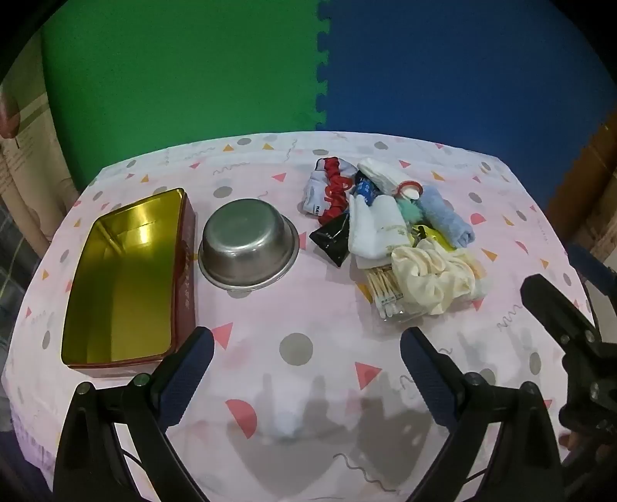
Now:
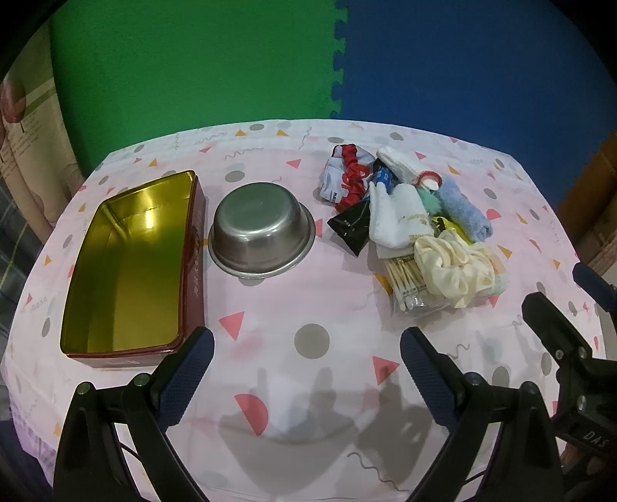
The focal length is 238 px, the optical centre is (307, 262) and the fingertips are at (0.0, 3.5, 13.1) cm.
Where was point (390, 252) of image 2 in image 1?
[369, 262]
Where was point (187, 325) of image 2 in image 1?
[180, 336]
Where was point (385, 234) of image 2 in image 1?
[364, 246]
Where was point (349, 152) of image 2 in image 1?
[332, 165]
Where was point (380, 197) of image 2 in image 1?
[359, 210]
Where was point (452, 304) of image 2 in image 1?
[427, 311]
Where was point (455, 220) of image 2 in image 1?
[436, 228]
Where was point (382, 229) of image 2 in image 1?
[361, 241]
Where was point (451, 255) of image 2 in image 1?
[427, 263]
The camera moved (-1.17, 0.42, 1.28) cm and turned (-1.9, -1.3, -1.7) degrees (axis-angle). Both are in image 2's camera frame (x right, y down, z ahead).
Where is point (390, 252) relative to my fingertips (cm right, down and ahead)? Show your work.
Same point in image 1: (369, 262)
Lens distortion: too large to triangulate
Estimated depth ≈ 21.8 cm
Right of the camera ≈ 8.0 cm
Down from the camera ≈ -1.0 cm
From the fingertips = (right, down, depth) - fingertips = (8.0, -1.0, 21.8) - (0.0, 3.5, 13.1) = (8.0, -4.5, 8.7) cm
If I closed now, would that point be between the fingertips? no
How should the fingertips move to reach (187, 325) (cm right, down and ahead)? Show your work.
Same point in image 1: (180, 336)
Lens distortion: too large to triangulate
Estimated depth ≈ 17.2 cm
Right of the camera ≈ -9.8 cm
Down from the camera ≈ 5.1 cm
From the fingertips = (right, down, depth) - fingertips = (-9.8, 5.1, 17.2) - (0.0, 3.5, 13.1) = (-9.8, 1.6, 4.1) cm
If I closed now, would that point be between the fingertips? no
